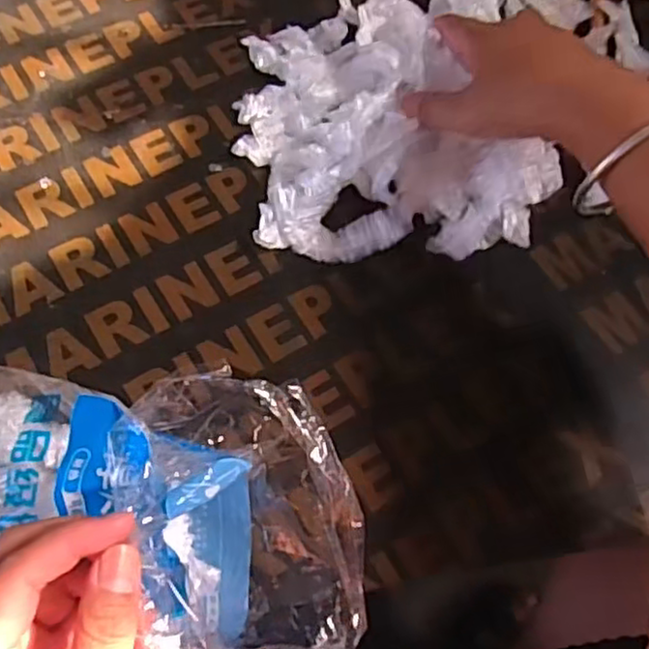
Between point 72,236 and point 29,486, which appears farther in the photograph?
point 72,236

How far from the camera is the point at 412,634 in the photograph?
0.854 m

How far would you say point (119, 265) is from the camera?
1.375 ft

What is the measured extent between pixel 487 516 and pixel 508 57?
245 millimetres

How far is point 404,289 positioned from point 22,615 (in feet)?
0.912

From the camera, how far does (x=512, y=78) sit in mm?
366

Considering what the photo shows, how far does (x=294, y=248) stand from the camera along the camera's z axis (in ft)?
1.407

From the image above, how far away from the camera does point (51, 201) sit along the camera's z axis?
1.417ft

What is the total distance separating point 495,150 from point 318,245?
0.124 meters

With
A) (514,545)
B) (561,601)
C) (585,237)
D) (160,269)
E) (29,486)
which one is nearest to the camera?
(29,486)

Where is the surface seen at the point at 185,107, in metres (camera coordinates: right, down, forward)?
(-0.097, -0.150, 0.472)

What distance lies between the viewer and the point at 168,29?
1.639 ft

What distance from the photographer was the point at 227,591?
347mm

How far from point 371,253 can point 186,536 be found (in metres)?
0.202

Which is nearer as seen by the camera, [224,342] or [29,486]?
[29,486]

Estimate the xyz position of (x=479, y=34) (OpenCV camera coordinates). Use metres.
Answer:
(0.088, -0.166, 0.402)

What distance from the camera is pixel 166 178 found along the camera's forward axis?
17.62 inches

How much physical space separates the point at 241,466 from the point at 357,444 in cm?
12.6

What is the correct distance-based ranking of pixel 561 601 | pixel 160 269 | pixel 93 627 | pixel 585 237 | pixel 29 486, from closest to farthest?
pixel 93 627
pixel 29 486
pixel 160 269
pixel 585 237
pixel 561 601

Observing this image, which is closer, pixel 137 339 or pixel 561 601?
pixel 137 339

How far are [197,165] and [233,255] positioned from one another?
7.2cm

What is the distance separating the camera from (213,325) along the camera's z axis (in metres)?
0.409

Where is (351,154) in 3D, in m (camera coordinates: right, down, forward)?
(0.015, -0.104, 0.421)
